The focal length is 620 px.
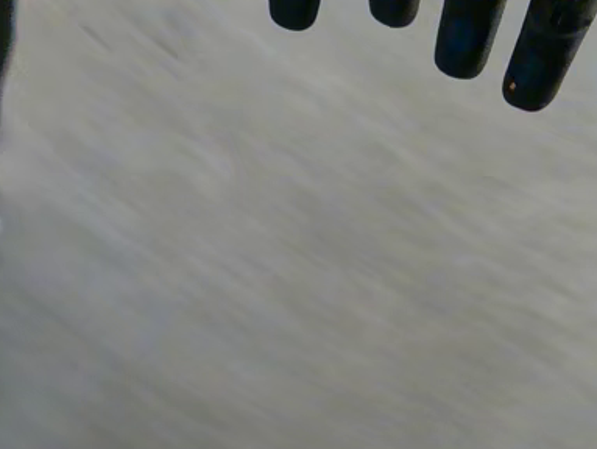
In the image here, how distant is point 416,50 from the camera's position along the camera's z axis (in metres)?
0.703

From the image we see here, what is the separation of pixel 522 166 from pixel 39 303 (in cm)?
60.1

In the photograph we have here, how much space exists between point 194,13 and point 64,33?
0.133 meters

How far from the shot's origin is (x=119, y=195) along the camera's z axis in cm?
67.6

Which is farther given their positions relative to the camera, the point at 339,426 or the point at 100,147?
the point at 339,426

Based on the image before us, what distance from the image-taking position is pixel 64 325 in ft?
2.301

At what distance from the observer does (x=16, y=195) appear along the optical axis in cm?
65.1

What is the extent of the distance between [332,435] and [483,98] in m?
0.473

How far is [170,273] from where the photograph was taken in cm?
71.3

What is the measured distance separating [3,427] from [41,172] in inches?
12.65

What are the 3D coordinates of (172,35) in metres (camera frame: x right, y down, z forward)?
(-0.132, -0.198, 0.643)

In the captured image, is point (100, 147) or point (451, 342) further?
point (451, 342)

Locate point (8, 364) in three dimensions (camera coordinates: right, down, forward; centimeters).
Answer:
(-34.1, 16.4, 70.0)

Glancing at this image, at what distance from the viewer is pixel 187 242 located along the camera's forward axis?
707 mm

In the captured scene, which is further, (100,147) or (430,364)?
(430,364)

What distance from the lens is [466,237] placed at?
30.78 inches

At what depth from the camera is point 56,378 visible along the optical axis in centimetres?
71.7

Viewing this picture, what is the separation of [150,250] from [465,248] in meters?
0.390

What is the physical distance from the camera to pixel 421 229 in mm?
766

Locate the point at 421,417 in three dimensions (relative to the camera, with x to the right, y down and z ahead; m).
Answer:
(0.169, 0.265, 0.844)

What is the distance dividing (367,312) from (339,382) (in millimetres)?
103
